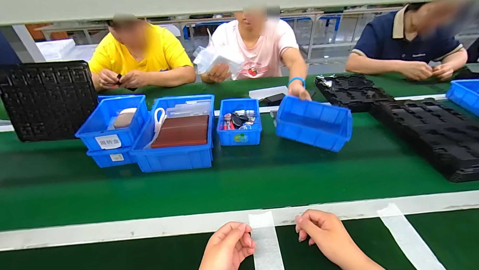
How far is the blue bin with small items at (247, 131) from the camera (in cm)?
69.0
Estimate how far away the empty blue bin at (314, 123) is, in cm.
61.5
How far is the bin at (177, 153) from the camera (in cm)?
64.2
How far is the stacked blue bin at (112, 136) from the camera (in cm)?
60.7
